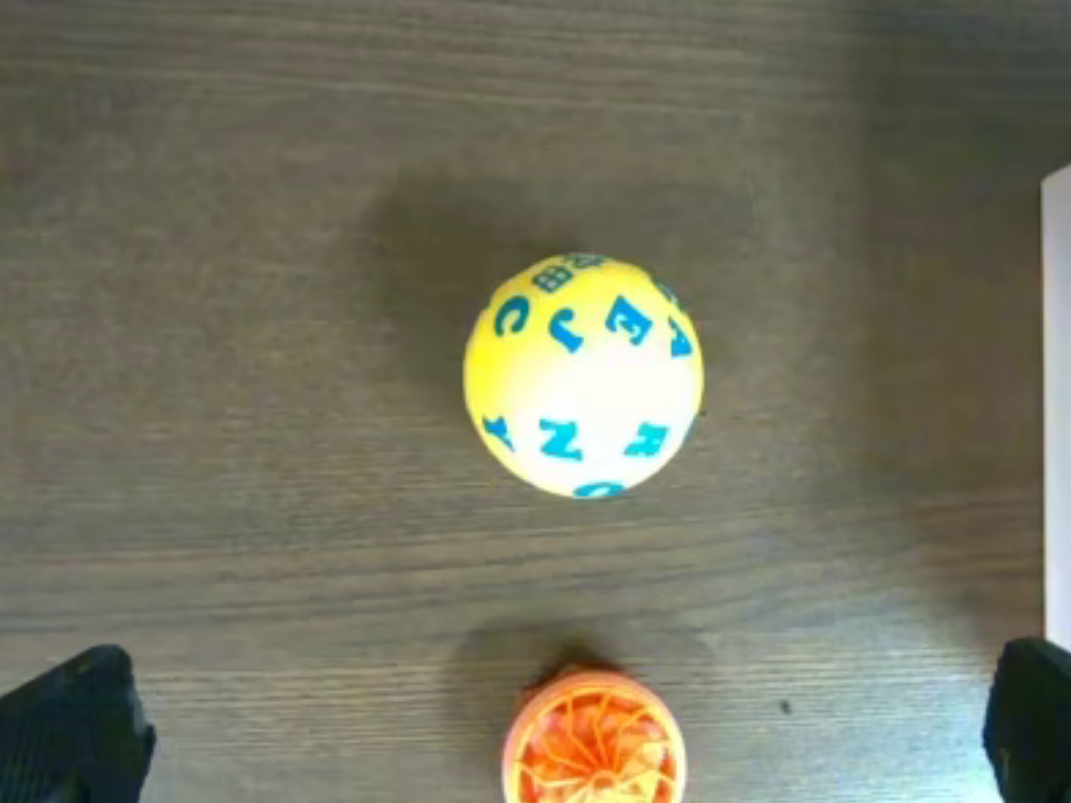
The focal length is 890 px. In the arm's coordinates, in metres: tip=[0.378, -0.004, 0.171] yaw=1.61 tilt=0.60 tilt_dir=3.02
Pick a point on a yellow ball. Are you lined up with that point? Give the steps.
Yellow ball: pixel (582, 360)
Where the gripper would land if it went straight down: (510, 567)
Gap right in the picture ≈ 0.014 m
Gap up in the picture ≈ 0.055 m
Picture right, in the arm's axes = (cos(yaw), sin(yaw)) = (cos(1.61), sin(1.61)) = (-0.039, 0.999)
Picture up, in the arm's axes = (-sin(yaw), cos(yaw)) = (-0.999, -0.039)
Move = gap right * picture right + gap up * picture up = 0.014 * (-0.039, 0.999) + 0.055 * (-0.999, -0.039) = (-0.055, 0.012) m
Goal = tip + move = (0.378, -0.004) + (-0.055, 0.012) = (0.323, 0.008) m
Length of the move = sqrt((-0.055)^2 + 0.012^2) = 0.056 m
Lined up (within 0.02 m)? 0.056 >= 0.02, so no
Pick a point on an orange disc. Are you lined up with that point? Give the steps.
Orange disc: pixel (593, 768)
Where the gripper would land if it went straight down: (510, 567)
Gap right in the picture ≈ 0.022 m
Gap up in the picture ≈ -0.052 m
Picture right, in the arm's axes = (cos(yaw), sin(yaw)) = (cos(1.61), sin(1.61)) = (-0.039, 0.999)
Picture up, in the arm's axes = (-sin(yaw), cos(yaw)) = (-0.999, -0.039)
Move = gap right * picture right + gap up * picture up = 0.022 * (-0.039, 0.999) + (-0.052) * (-0.999, -0.039) = (0.051, 0.024) m
Goal = tip + move = (0.378, -0.004) + (0.051, 0.024) = (0.429, 0.020) m
Length of the move = sqrt(0.051^2 + 0.024^2) = 0.056 m
Lined up (within 0.02 m)? 0.056 >= 0.02, so no
